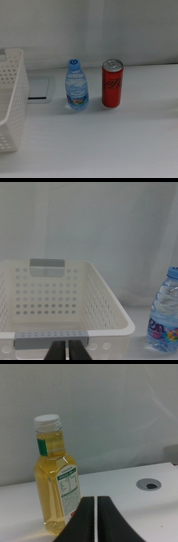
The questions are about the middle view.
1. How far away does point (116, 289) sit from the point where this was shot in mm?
around 604mm
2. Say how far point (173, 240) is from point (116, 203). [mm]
around 176mm
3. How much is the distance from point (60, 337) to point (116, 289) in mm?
around 375mm
